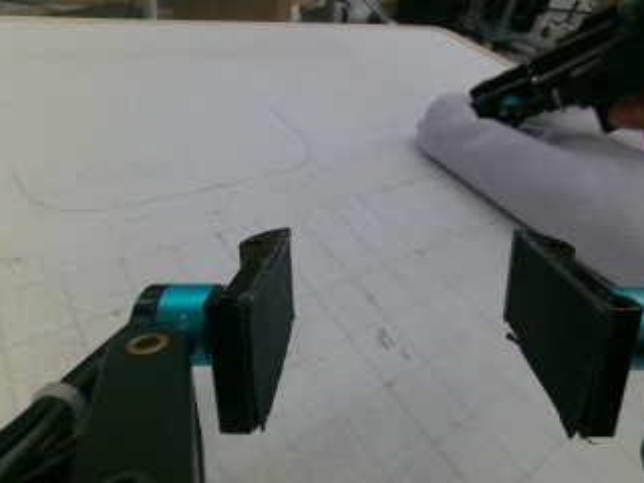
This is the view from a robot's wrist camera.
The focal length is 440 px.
what depth is the spot at pixel (389, 188) at
Use centimeters.

Around 24.6 cm.

quick q: the spot at pixel (256, 320) under 4 cm from the cam? Answer yes or no.

No.

How far does the spot at pixel (618, 254) lie from the point of view of this shot? Use centimeters.

Around 19.6 cm.

For this image, determine the depth of the spot at pixel (546, 226). Use centimeters.

Around 22.5 cm.

Compare the depth of the spot at pixel (31, 103) and the spot at pixel (162, 345). Which is farther?

The spot at pixel (31, 103).

